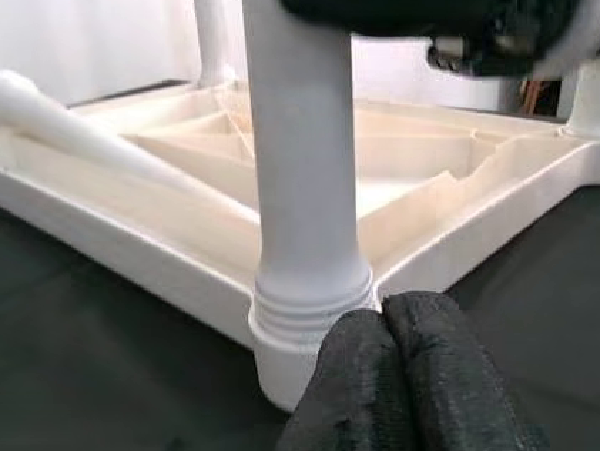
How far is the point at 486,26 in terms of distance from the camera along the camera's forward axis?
0.191 m

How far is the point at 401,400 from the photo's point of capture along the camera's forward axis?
66 mm

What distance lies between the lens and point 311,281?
21.1cm

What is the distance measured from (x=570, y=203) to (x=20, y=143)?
1.424 ft

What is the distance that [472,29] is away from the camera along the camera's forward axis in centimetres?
19.1

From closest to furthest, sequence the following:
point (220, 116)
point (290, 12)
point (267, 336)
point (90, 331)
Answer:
point (290, 12) < point (267, 336) < point (90, 331) < point (220, 116)

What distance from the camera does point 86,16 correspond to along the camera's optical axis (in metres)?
0.755

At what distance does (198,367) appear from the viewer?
0.261 m

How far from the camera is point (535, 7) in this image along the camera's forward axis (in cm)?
19.2

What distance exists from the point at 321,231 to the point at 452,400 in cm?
14.5

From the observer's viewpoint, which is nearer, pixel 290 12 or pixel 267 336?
pixel 290 12

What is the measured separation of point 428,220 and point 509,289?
60 millimetres

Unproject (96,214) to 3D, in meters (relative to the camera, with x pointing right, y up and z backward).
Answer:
(-0.114, 0.005, -0.339)

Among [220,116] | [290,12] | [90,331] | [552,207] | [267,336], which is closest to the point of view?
[290,12]

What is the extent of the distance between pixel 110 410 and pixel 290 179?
12.4cm

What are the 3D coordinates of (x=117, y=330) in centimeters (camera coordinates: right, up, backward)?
(-9.0, -5.3, -29.6)

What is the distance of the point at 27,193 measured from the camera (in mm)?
401

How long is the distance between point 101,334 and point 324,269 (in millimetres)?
140

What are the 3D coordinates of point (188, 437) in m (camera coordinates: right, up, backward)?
(-0.042, -0.080, -0.220)

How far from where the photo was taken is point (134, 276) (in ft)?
1.074

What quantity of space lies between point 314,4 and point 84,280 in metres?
0.238

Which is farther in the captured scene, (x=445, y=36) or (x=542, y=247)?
(x=542, y=247)

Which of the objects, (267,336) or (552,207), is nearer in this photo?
(267,336)
